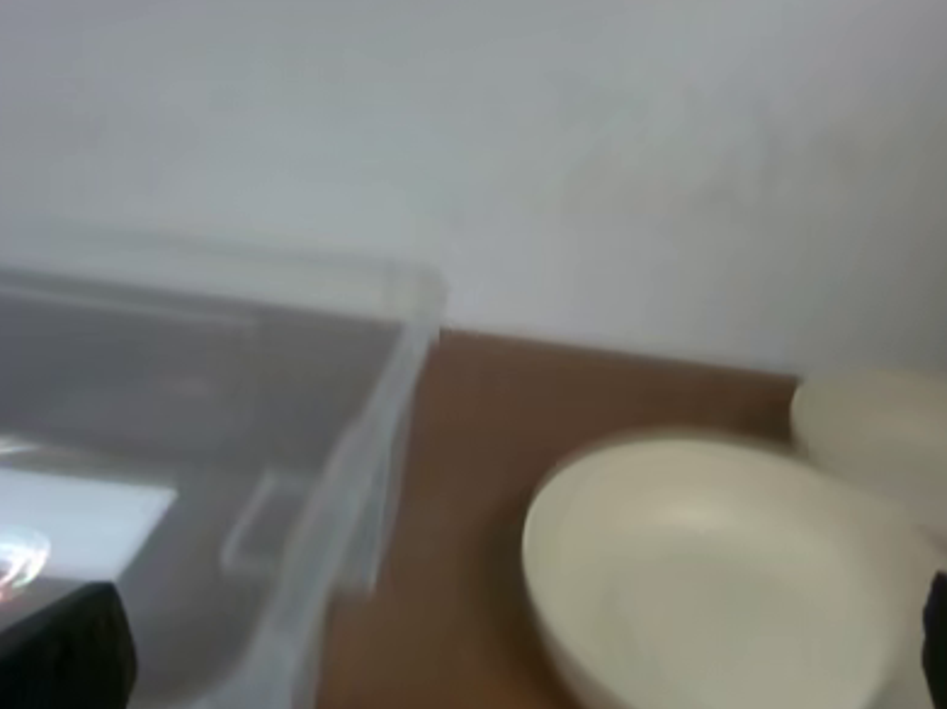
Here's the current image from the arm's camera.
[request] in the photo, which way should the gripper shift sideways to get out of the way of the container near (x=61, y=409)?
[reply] Right.
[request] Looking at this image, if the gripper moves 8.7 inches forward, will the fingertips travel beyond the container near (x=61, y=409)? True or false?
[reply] False.
